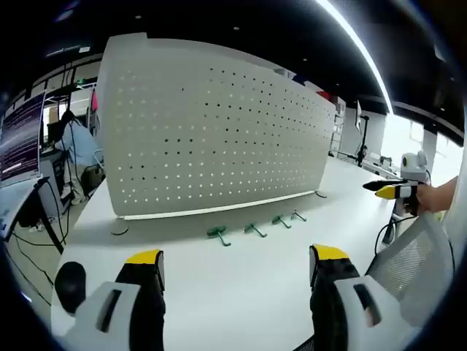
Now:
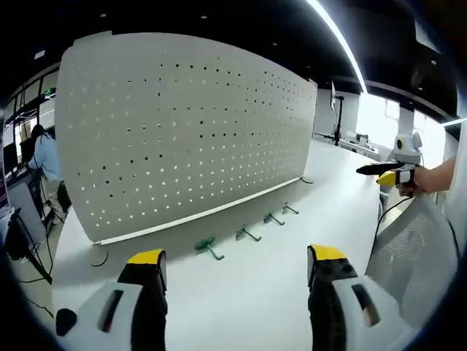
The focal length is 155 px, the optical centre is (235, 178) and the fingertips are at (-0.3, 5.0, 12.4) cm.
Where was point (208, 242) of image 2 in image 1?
[219, 230]
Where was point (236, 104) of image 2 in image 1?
[259, 117]
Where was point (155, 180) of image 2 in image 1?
[182, 172]
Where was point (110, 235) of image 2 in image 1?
[134, 212]
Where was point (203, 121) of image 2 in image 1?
[229, 129]
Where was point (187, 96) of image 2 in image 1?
[217, 107]
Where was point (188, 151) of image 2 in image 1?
[214, 152]
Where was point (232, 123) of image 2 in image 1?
[254, 133]
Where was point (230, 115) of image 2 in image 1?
[253, 126]
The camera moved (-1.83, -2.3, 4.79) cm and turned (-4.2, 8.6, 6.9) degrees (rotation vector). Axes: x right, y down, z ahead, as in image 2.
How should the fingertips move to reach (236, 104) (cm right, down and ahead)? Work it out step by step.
Match in image 1: (259, 117)
Lens distortion: small
Corrected for the turn = (259, 117) rotated by (4.2, -8.6, -6.9) degrees = (228, 103)
Parallax in x = 228 - 236 = -8 px, too small to triangulate
Depth ≈ 29.0 cm
Right of the camera ≈ 0.1 cm
Down from the camera ≈ -15.1 cm
Offset = (right, down, depth) - fingertips = (0.1, -15.1, 29.0) - (-0.3, 5.0, 12.4) = (0.4, -20.1, 16.6) cm
Would the fingertips close on that exact spot? no
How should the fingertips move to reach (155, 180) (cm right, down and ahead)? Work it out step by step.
Match in image 1: (182, 172)
Lens distortion: small
Corrected for the turn = (182, 172) rotated by (4.2, -8.6, -6.9) degrees = (153, 168)
Parallax in y = 168 - 180 = -12 px
Pixels from centre = 168 - 178 = -10 px
Depth = (focal length × move down - pixels from centre × move ahead) / parallax = (155 × (-2.3) - (-10) × 4.79) / (-12) = (-356.5 - (-47.9)) / (-12) = -308.6 / (-12) = 25.7 cm
Right of the camera ≈ -14.8 cm
Down from the camera ≈ 0.4 cm
Offset = (right, down, depth) - fingertips = (-14.8, 0.4, 25.7) - (-0.3, 5.0, 12.4) = (-14.5, -4.6, 13.3) cm
Would the fingertips close on that exact spot? no
